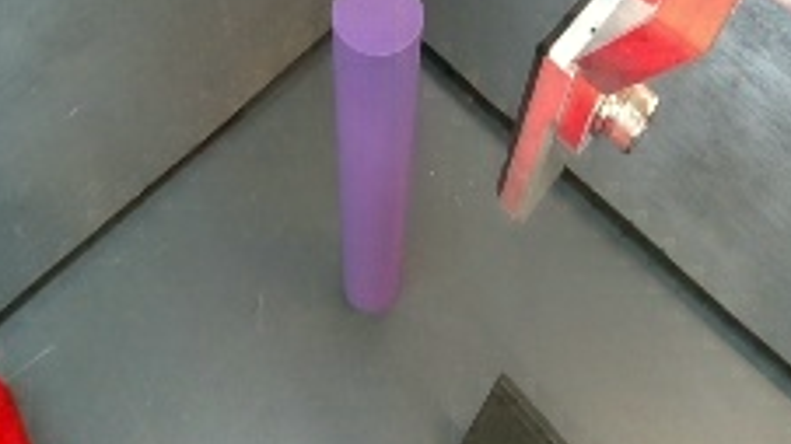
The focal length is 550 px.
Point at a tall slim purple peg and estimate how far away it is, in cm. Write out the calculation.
Pixel: (379, 145)
Edges: (337, 143), (414, 143)
Apparent span = 414 - 337 = 77 px
Real span ~ 3.1 cm
Depth = focal length * real span / apparent span = 550 * 3.1 / 77 = 22.1 cm
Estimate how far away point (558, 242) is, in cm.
32.3
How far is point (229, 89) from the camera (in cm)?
35.5
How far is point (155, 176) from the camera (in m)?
0.33
